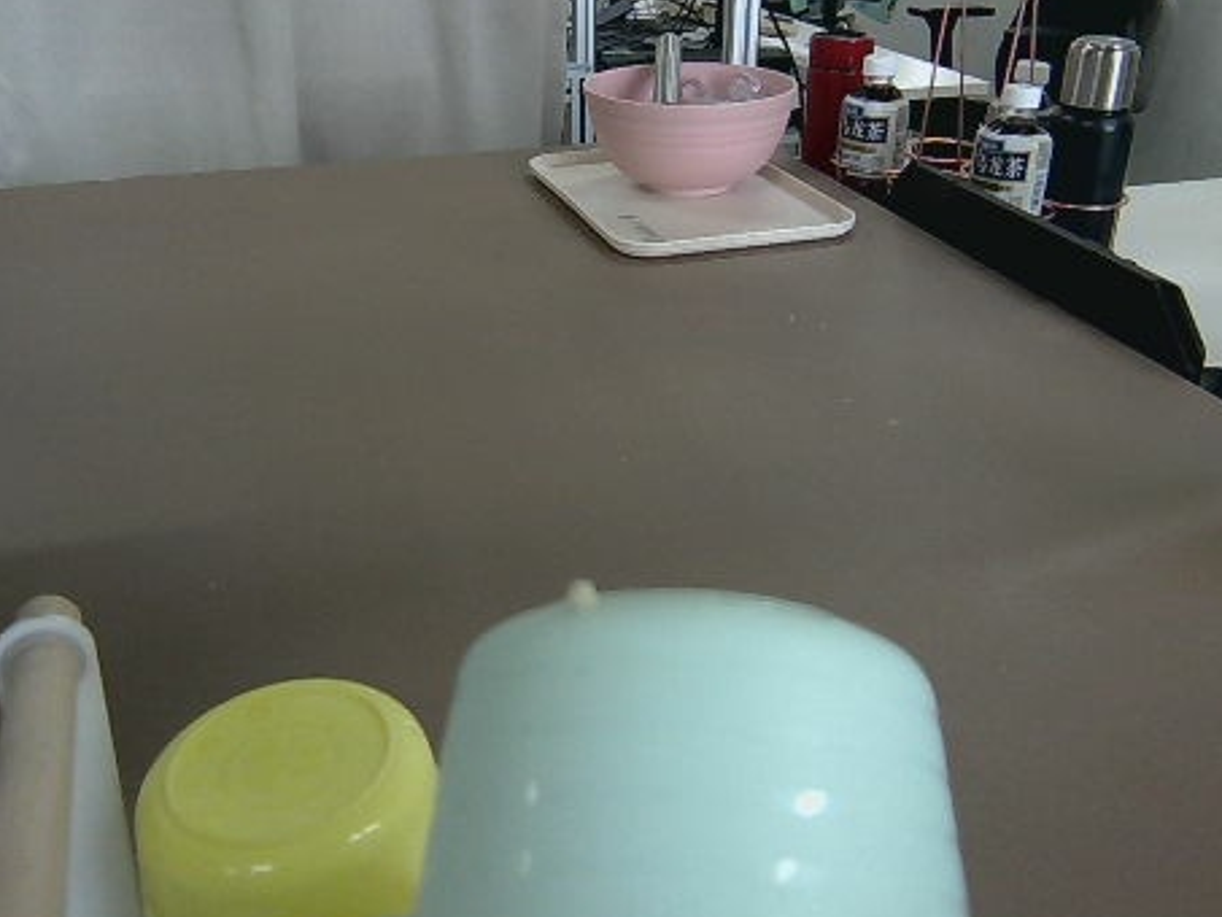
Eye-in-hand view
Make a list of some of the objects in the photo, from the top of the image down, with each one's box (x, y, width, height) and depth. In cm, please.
1. red can: [801, 32, 73, 143], 123.5 cm
2. black thermos bottle: [1044, 35, 97, 213], 107.0 cm
3. white capped bottle: [836, 51, 73, 143], 118.9 cm
4. pink bowl: [583, 62, 213, 135], 109.5 cm
5. white capped bottle: [971, 84, 81, 132], 105.0 cm
6. white rectangular tray: [529, 151, 326, 105], 111.2 cm

